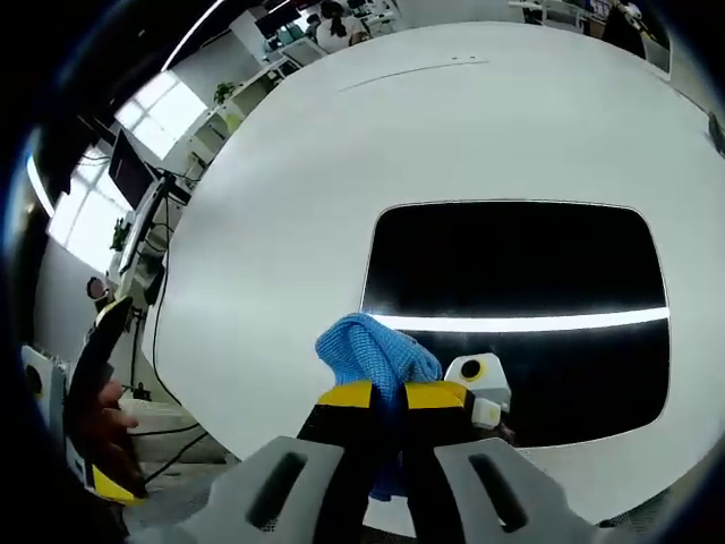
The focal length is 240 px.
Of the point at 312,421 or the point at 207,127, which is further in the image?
the point at 207,127

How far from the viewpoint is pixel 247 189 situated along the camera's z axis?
1.015 feet

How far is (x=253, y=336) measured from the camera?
19.5 cm

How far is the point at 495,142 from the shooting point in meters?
0.176

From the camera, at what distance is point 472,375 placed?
0.115 metres

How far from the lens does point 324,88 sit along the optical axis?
388 millimetres

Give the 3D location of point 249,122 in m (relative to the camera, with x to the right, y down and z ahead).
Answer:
(-0.373, -0.455, 0.527)

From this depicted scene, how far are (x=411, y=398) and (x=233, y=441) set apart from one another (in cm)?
20.4

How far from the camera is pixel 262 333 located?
19.1cm

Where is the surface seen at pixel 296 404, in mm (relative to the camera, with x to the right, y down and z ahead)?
(-60, 97, 154)

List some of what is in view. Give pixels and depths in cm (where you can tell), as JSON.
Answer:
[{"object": "flat rectangular mirror", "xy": [517, 307]}, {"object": "blue cleaning cloth", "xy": [374, 353], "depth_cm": 10.5}, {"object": "white table", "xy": [295, 193], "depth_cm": 24.9}]

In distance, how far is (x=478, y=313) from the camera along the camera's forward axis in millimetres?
130

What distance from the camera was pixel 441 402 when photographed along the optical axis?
0.082m

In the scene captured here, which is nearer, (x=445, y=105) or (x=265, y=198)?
(x=445, y=105)

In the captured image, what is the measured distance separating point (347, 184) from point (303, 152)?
0.123m

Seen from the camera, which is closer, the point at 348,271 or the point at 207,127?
the point at 348,271

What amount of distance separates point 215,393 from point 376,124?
1.182 ft

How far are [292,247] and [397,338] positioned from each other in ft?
0.493
